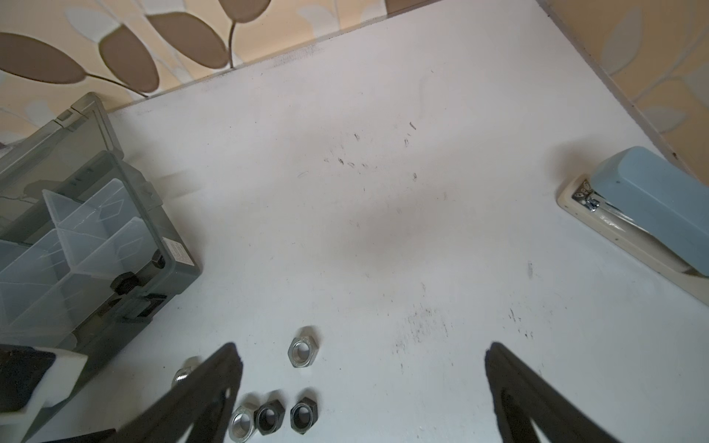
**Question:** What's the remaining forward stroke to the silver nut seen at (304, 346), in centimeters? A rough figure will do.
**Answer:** around 10 centimeters

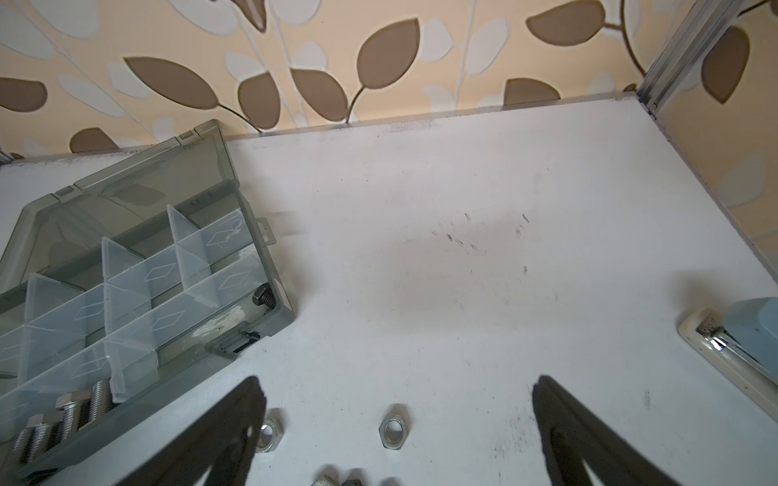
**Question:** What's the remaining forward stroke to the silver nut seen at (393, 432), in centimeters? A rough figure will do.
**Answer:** around 9 centimeters

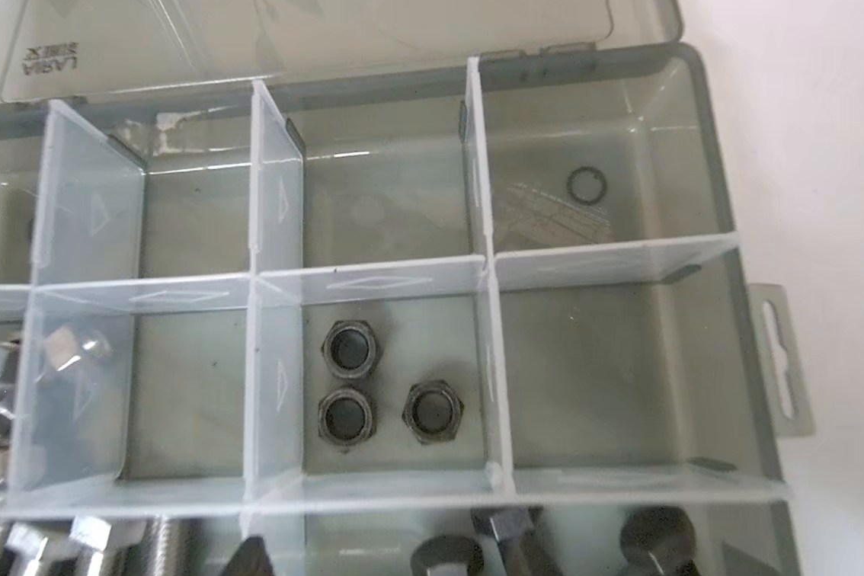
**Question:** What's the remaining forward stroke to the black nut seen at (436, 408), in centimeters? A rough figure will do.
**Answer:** around 9 centimeters

